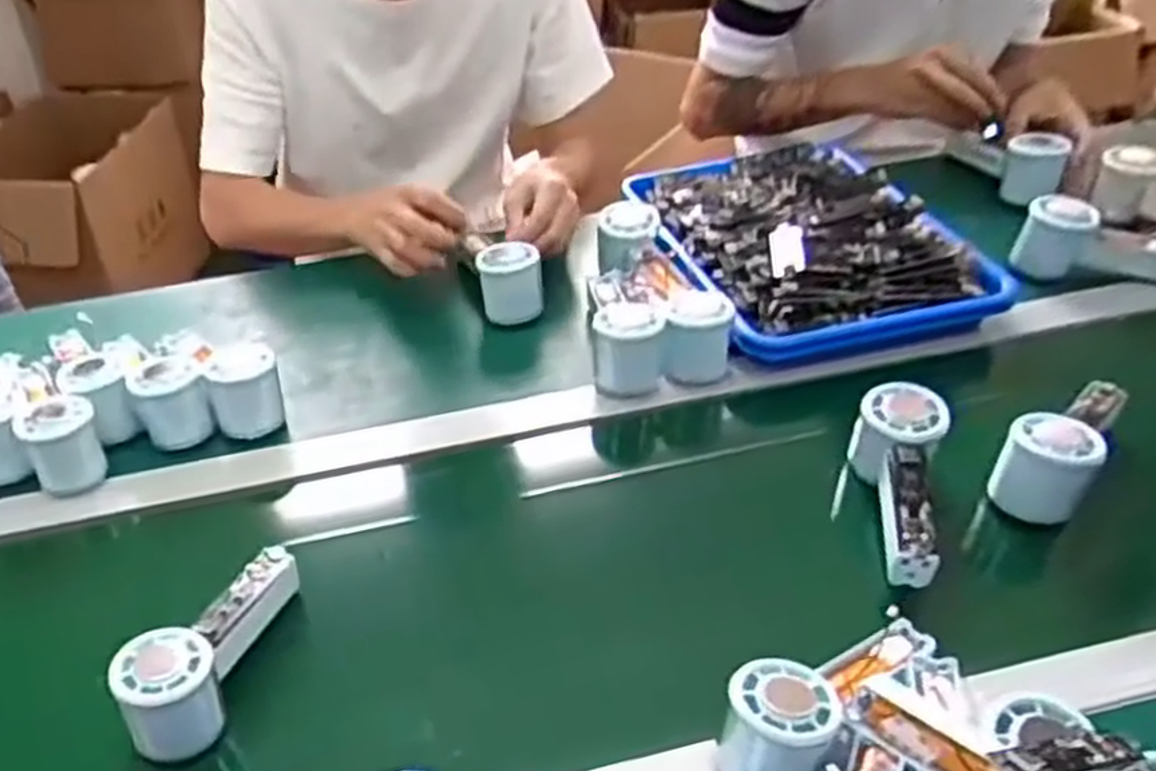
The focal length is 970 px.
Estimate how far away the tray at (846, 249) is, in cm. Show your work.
Opposite edges: (624, 189), (1018, 291)
Actual span ≈ 39.0 cm
Apparent span = √((1018 - 624)² + (291 - 189)²) = 407 px
Distance = focal length × actual span / apparent span = 970 × 39.0 / 407 = 92.9 cm
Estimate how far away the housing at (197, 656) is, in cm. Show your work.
Opposite edges: (114, 701), (299, 575)
Actual span ≈ 14.2 cm
Apparent span = √((299 - 114)² + (701 - 575)²) = 224 px
Distance = focal length × actual span / apparent span = 970 × 14.2 / 224 = 61.5 cm
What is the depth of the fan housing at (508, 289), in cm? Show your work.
Opposite edges: (508, 240), (508, 327)
Actual span ≈ 8.0 cm
Apparent span = 327 - 240 = 87 px
Distance = focal length × actual span / apparent span = 970 × 8.0 / 87 = 89.2 cm
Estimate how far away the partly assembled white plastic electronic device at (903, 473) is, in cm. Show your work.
Opposite edges: (907, 381), (890, 586)
Actual span ≈ 14.5 cm
Apparent span = √((907 - 890)² + (586 - 381)²) = 206 px
Distance = focal length × actual span / apparent span = 970 × 14.5 / 206 = 68.3 cm
